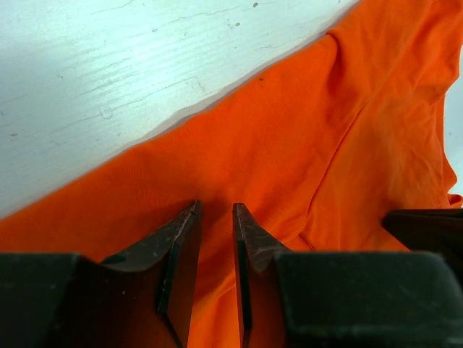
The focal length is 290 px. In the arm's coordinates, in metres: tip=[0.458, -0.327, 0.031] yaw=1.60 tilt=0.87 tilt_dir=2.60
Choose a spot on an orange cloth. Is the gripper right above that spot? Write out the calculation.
Orange cloth: pixel (327, 143)
Spot straight below the gripper: (211, 206)
Offset right in the picture ≈ 0.082 m
Offset up in the picture ≈ 0.032 m
Picture right, in the arm's axes = (cos(yaw), sin(yaw)) = (cos(1.60), sin(1.60)) = (-0.029, 1.000)
Picture up, in the arm's axes = (-sin(yaw), cos(yaw)) = (-1.000, -0.029)
Move = offset right × picture right + offset up × picture up = 0.082 × (-0.029, 1.000) + 0.032 × (-1.000, -0.029) = (-0.034, 0.081) m
Target = tip + move = (0.458, -0.327) + (-0.034, 0.081) = (0.424, -0.246) m
Length of the move = √((-0.034)² + 0.081²) = 0.088 m
Lined up (within 0.02 m)? 0.088 ≥ 0.02, so no
